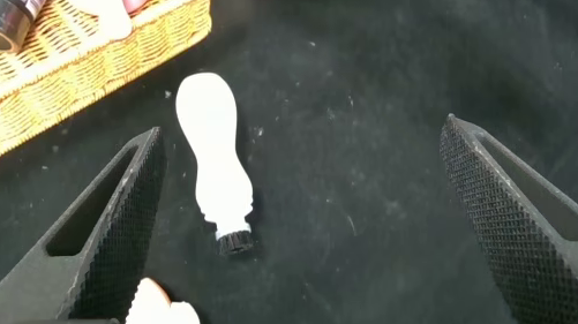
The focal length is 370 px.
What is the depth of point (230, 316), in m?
0.27
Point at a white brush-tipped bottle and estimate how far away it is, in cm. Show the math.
Position in the image: (204, 100)
Endpoints: (199, 74), (235, 252)
Span in pixels = √((235 − 199)² + (252 − 74)²) = 182 px
Actual span ≈ 14.7 cm
Distance from the camera = focal length × actual span ÷ span in pixels = 370 × 14.7 ÷ 182 = 29.9 cm
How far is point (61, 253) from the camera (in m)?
0.08
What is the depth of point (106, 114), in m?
0.32
